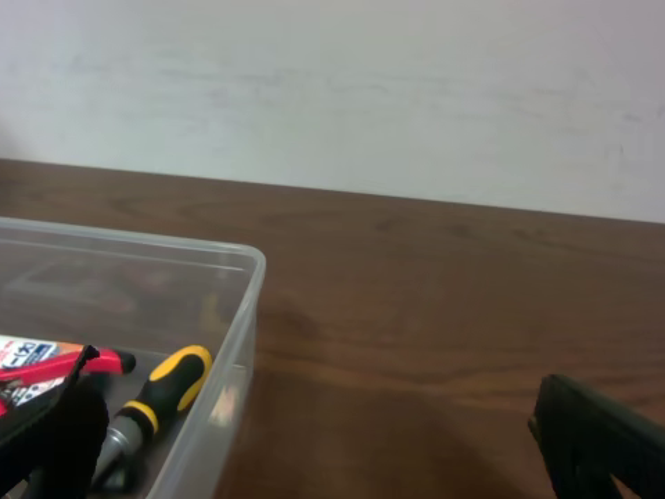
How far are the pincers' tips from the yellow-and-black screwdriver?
21.2 centimeters away.
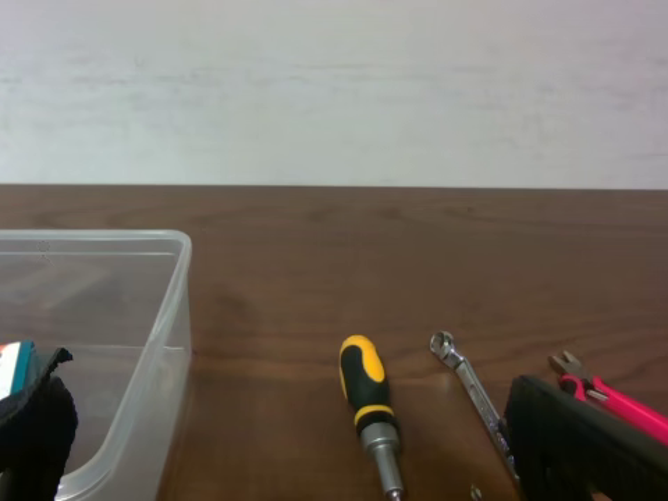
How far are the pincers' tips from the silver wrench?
27.4 centimeters away.
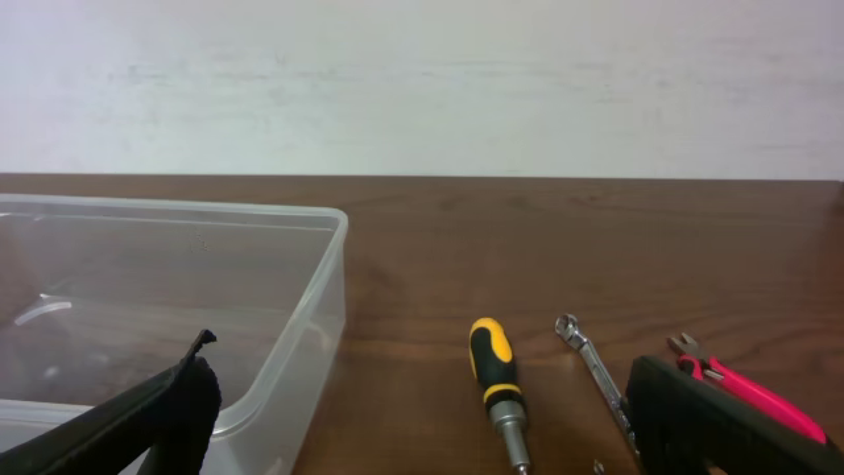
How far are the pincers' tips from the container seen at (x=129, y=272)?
33.1 centimeters away.
